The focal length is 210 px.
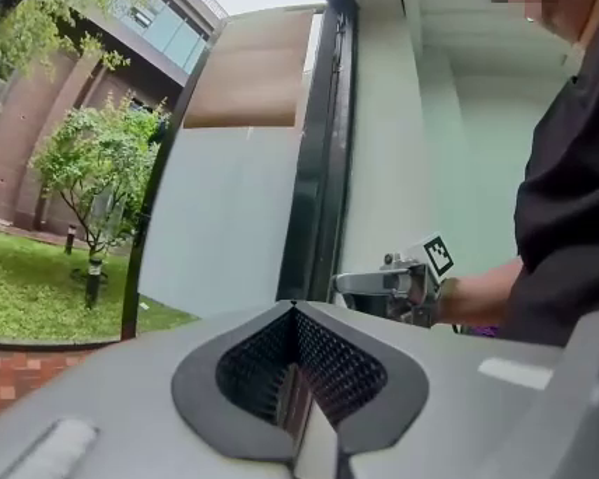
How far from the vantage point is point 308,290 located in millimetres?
698

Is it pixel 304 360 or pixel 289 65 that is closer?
pixel 304 360

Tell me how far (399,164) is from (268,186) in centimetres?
49.9

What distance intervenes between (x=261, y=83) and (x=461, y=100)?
1463 mm

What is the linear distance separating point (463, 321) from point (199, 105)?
3.916 feet

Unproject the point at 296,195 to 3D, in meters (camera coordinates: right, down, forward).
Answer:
(-0.012, -0.152, 0.716)

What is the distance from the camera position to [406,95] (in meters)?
0.716

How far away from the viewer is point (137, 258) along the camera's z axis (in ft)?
2.691

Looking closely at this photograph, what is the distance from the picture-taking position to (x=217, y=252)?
76.0 cm

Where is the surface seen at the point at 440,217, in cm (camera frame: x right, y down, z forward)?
(81.8, -10.3, 110.8)

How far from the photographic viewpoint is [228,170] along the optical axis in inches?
30.53

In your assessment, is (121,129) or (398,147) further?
(121,129)

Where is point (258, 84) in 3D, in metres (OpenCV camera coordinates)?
(-0.183, -0.687, 0.777)

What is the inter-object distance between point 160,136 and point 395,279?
373.4 centimetres

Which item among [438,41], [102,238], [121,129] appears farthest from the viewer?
[102,238]

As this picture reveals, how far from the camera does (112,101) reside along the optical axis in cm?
215.6

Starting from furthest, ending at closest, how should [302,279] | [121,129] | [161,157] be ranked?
[121,129] → [161,157] → [302,279]

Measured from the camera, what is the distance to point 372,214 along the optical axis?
2.401ft

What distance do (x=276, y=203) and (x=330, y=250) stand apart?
0.247 m

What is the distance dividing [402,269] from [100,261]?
267.6 cm

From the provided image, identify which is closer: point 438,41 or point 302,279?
point 302,279

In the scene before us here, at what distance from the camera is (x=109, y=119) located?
206.8cm

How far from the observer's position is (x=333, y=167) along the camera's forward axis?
0.719m
